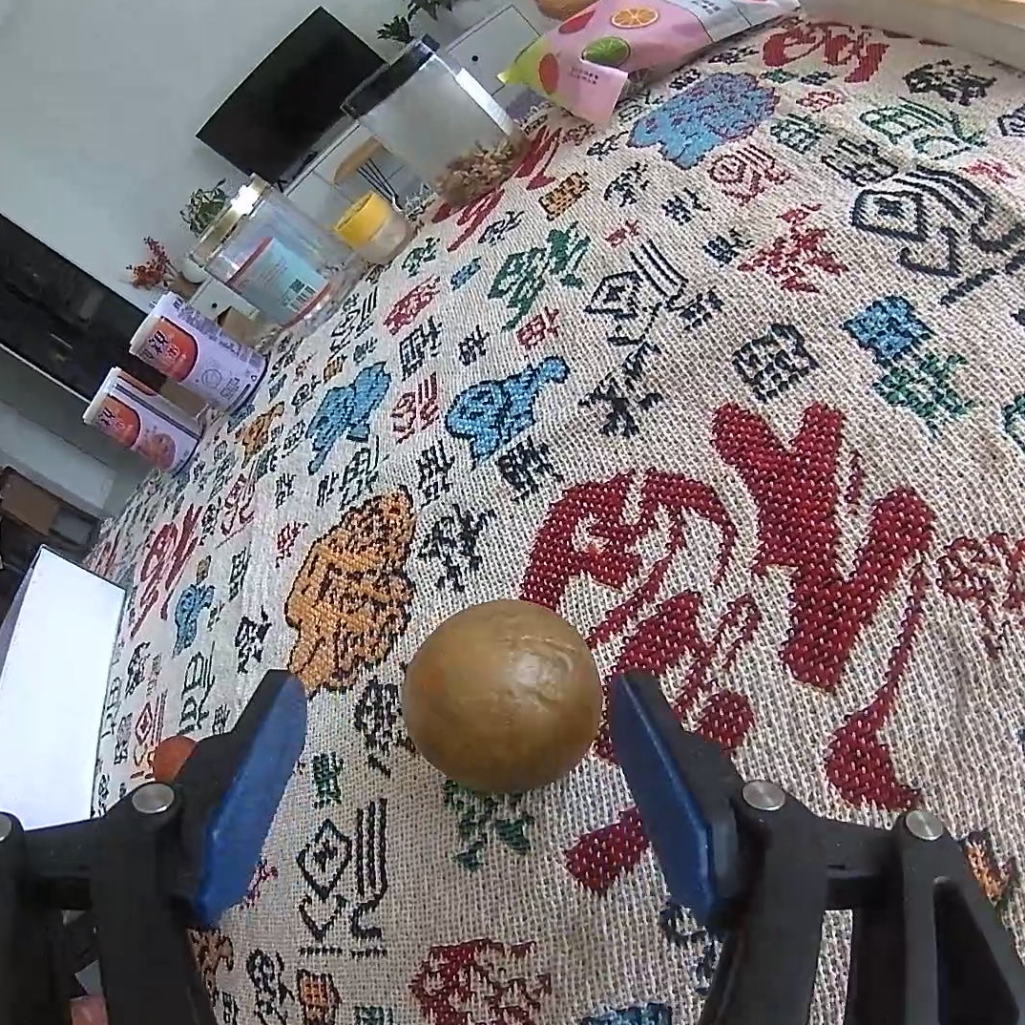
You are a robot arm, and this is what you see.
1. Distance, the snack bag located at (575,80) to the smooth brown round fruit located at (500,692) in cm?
35.4 cm
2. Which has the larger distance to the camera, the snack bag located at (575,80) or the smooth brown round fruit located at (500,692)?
The snack bag
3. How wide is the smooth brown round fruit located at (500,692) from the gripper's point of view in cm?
4.6 cm
